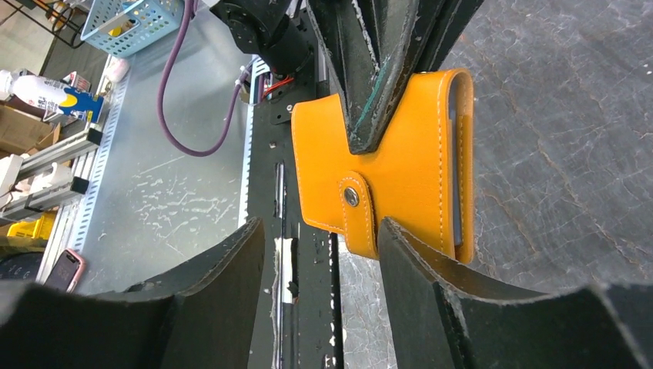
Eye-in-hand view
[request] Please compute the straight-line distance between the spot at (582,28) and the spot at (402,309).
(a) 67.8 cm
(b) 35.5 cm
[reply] b
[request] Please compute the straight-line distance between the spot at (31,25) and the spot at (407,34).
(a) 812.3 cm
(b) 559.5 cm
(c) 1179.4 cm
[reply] b
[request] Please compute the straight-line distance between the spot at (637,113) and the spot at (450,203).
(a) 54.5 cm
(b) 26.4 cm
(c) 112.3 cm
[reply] b
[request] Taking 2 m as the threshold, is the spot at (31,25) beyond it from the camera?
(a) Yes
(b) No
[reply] a
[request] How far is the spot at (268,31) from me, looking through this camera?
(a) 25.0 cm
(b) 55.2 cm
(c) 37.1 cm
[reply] c
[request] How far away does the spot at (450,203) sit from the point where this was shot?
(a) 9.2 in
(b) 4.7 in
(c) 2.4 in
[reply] b
